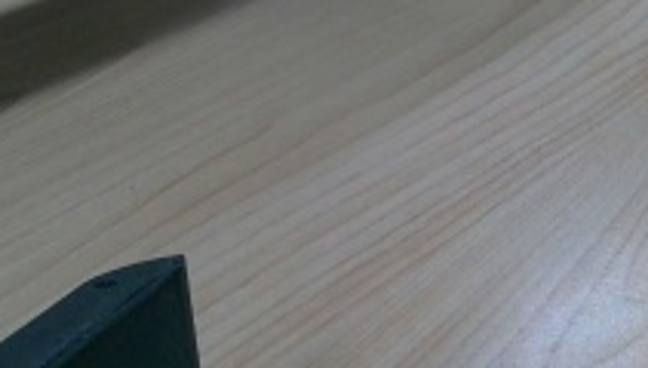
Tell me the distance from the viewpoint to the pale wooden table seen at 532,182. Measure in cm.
It's about 12.8 centimeters away.
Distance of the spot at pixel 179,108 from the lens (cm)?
Approximately 17.1 centimeters.
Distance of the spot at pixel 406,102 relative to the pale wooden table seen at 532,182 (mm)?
approx 41 millimeters
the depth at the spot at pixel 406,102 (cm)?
That's 15.8 centimeters.
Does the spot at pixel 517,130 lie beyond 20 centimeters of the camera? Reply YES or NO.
NO.
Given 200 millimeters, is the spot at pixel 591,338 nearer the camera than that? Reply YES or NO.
YES.
